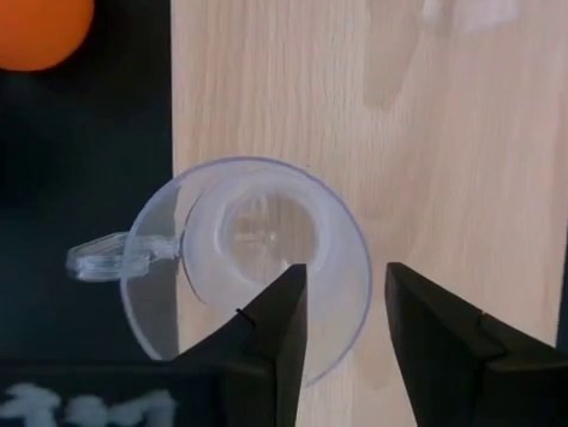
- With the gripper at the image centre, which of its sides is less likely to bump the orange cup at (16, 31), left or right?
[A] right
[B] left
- [A]
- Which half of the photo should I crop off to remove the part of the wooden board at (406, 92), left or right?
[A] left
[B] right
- [B]
